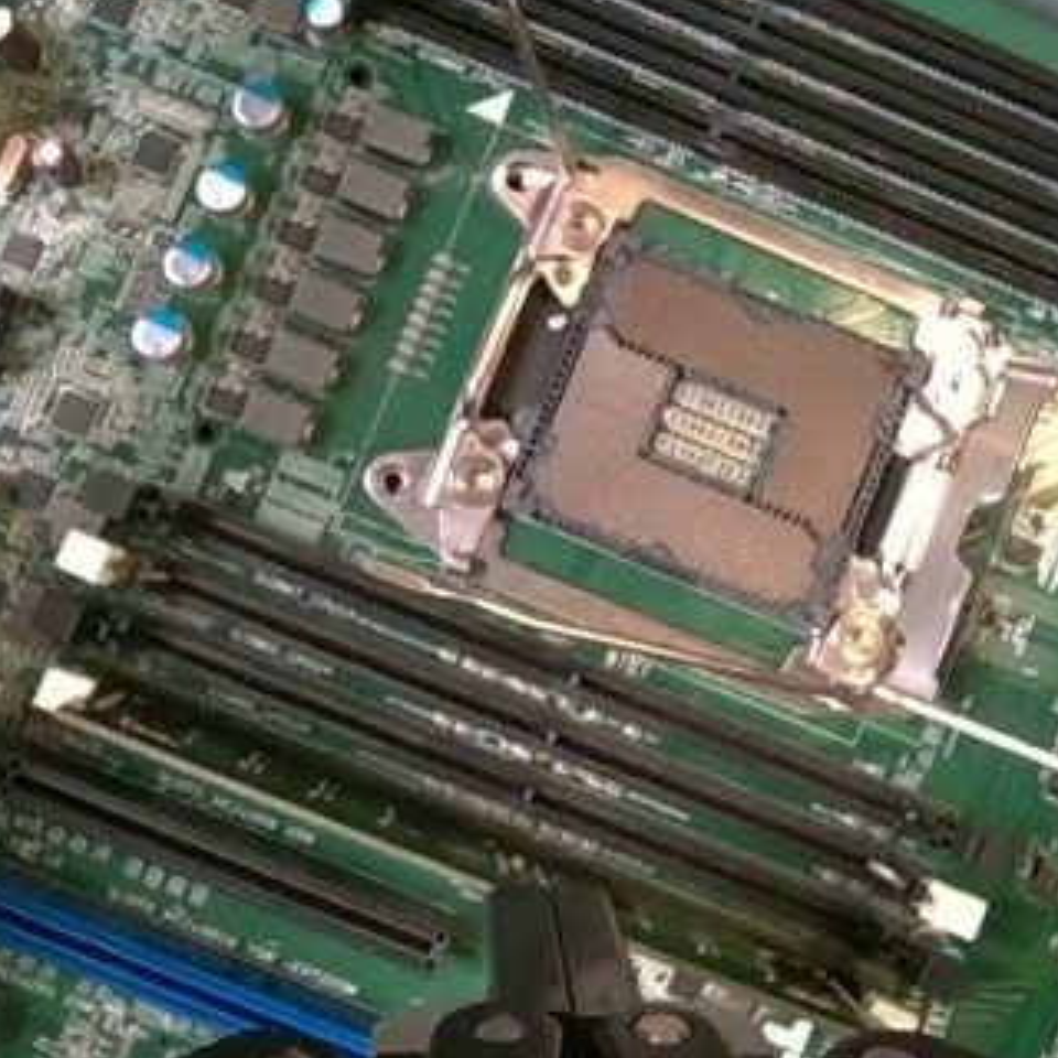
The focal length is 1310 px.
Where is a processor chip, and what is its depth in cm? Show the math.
Location: (715, 428)
Edges: (561, 373), (872, 494)
Size in the image = sqrt((872 - 561)^2 + (494 - 373)^2) = 334 px
Physical size ≈ 5.7 cm
Depth = focal length * physical size / size in the image = 1310 * 5.7 / 334 = 22.4 cm
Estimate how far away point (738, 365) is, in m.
0.223
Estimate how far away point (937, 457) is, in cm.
22.1
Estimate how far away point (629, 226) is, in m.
0.225
